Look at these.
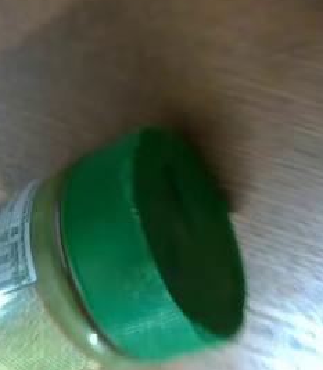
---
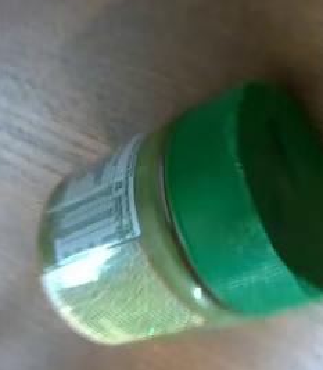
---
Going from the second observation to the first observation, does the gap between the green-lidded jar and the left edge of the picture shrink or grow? shrink
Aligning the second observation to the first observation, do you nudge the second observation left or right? left
